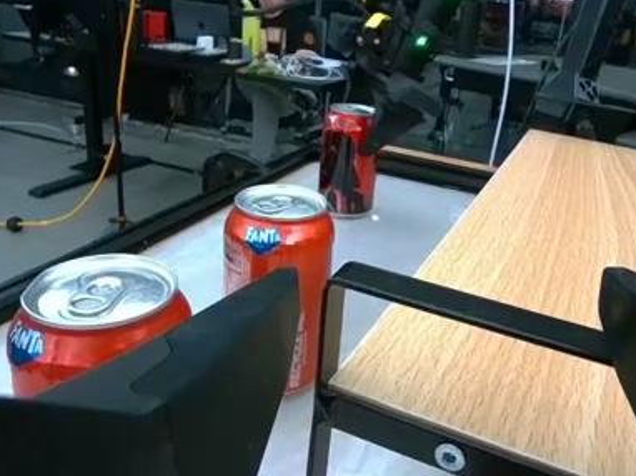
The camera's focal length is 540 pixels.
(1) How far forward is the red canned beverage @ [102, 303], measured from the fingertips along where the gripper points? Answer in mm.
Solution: 77 mm
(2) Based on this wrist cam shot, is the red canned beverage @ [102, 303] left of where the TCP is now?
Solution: yes
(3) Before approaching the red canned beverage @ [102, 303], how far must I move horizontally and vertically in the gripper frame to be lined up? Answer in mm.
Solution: left by 121 mm, then down by 51 mm
